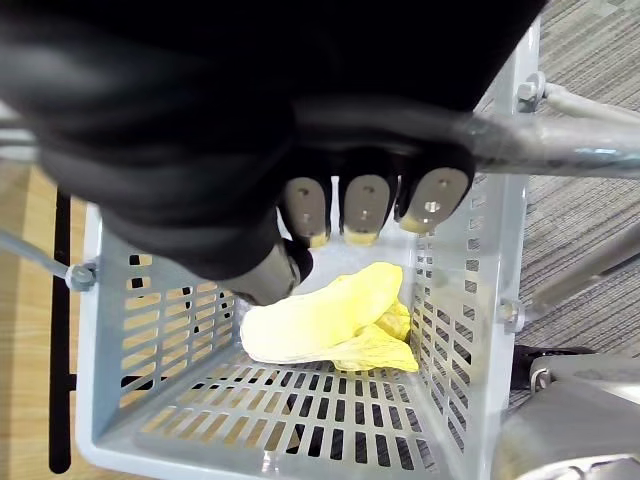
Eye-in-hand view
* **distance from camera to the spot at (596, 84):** 23.3 inches.
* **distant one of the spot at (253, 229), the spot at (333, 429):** The spot at (333, 429).
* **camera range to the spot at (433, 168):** 2.7 inches.
